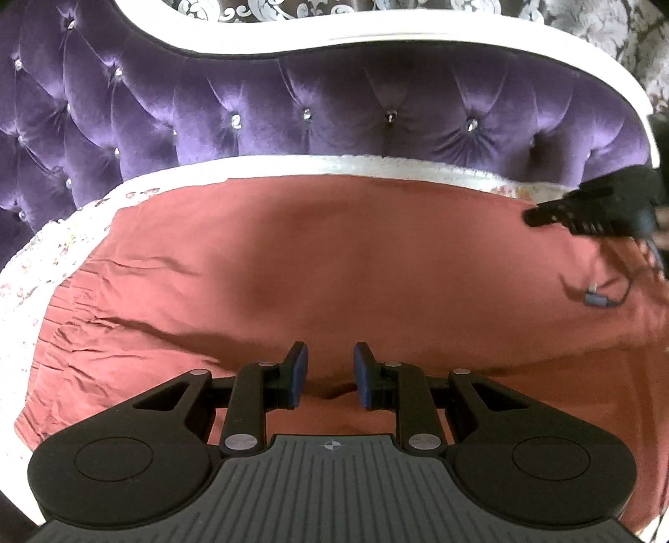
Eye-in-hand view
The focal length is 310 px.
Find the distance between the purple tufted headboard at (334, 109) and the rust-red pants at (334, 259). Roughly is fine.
8 inches
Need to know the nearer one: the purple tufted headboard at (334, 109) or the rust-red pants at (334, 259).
The rust-red pants
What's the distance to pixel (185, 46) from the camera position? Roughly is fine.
11 inches
